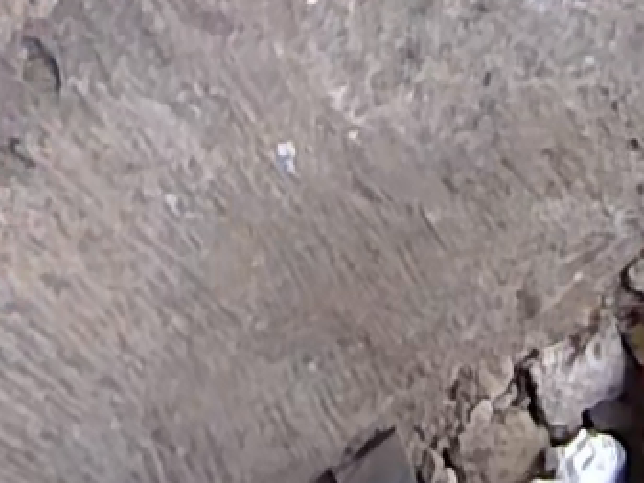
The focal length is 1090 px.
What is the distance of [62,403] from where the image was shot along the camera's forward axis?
0.53 meters

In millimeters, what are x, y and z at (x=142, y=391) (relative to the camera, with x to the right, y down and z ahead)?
(-84, 71, 540)

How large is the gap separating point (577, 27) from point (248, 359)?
226 mm

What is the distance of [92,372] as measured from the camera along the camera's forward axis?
53.0 cm

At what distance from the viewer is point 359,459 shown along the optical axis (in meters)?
0.67

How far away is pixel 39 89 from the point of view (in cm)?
46.6

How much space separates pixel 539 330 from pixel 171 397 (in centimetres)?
23.8

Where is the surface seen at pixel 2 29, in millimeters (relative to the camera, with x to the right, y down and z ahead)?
(-126, -85, 448)

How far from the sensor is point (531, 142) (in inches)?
20.75

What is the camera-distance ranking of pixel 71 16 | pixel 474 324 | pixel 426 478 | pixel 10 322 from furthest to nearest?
1. pixel 426 478
2. pixel 474 324
3. pixel 10 322
4. pixel 71 16

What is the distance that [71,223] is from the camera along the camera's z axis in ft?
1.62

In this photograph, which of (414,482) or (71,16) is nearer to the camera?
(71,16)

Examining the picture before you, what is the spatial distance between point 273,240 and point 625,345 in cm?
27.5

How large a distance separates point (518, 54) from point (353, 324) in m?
0.16

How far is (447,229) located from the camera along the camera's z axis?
536 millimetres

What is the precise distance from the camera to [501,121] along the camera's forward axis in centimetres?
51.7

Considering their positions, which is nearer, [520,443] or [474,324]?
[474,324]

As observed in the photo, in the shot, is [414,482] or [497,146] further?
[414,482]

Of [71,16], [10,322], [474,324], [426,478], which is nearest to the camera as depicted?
[71,16]

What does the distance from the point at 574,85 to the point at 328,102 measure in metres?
0.12

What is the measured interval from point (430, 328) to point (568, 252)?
0.08 metres

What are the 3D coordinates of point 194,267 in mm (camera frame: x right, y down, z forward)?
(-57, 11, 512)

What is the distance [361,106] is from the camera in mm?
500
